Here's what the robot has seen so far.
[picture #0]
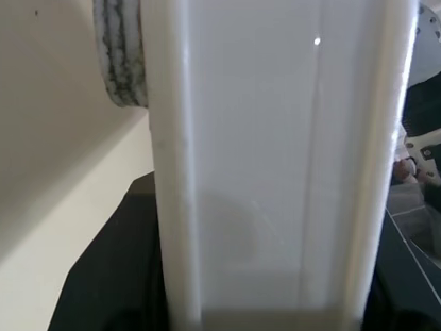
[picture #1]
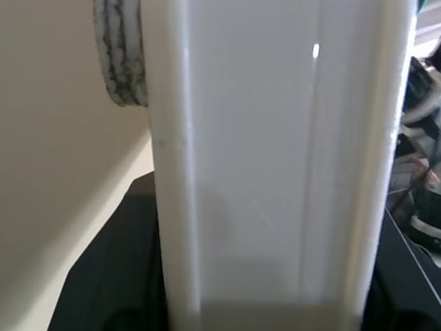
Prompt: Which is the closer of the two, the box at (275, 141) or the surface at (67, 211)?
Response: The box at (275, 141)

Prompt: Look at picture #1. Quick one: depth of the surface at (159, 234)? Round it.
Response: 3 in

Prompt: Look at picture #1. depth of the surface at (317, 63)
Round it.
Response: 2 in

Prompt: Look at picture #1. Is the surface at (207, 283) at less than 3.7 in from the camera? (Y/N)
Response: Y

